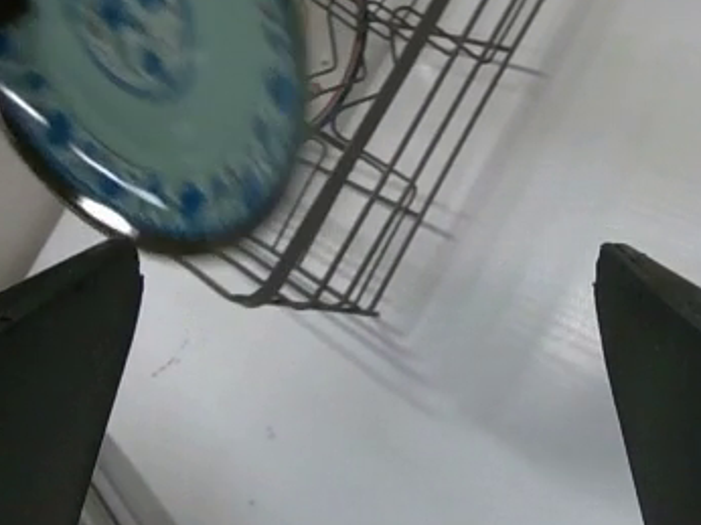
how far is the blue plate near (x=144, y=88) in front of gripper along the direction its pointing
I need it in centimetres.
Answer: It's 8.4 cm.
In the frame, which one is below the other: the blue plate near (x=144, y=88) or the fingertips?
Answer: In the frame, the fingertips are below the blue plate near (x=144, y=88).
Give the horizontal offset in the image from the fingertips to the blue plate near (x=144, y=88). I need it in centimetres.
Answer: Best guess: 6.8 cm to the left.
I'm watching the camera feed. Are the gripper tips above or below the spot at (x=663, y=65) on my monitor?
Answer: The gripper tips appear below the spot at (x=663, y=65) in the picture.
